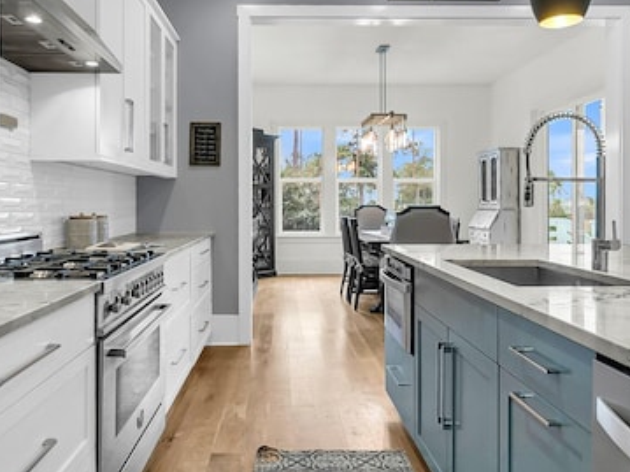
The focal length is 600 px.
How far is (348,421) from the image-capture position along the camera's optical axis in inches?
116

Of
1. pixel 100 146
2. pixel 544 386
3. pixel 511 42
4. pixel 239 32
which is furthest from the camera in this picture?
pixel 511 42

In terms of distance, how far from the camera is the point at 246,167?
14.8ft

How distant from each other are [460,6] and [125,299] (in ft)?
12.2

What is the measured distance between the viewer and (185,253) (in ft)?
10.8

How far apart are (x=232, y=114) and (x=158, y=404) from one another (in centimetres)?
261

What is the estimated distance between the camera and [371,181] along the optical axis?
912cm

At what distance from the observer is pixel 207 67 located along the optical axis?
176 inches

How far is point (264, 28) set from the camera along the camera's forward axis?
20.2 feet

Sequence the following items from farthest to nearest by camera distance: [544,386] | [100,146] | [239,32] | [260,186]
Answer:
[260,186] → [239,32] → [100,146] → [544,386]

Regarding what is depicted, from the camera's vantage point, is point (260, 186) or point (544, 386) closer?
point (544, 386)

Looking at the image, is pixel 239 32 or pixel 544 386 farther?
pixel 239 32

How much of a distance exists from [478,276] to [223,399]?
1929mm

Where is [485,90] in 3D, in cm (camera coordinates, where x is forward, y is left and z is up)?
(916, -254, 218)

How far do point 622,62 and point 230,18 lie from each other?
298 cm

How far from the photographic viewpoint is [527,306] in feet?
4.09

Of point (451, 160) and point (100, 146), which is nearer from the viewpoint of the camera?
point (100, 146)

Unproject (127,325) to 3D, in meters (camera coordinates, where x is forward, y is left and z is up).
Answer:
(1.93, 0.62, -0.29)

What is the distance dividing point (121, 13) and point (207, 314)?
84.7 inches

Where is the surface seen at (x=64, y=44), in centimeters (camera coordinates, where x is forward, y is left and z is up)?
(222, 95, 72)

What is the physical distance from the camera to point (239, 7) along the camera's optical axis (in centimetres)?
447

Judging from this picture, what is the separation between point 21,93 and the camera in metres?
2.62

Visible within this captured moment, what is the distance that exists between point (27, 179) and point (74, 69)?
543 mm
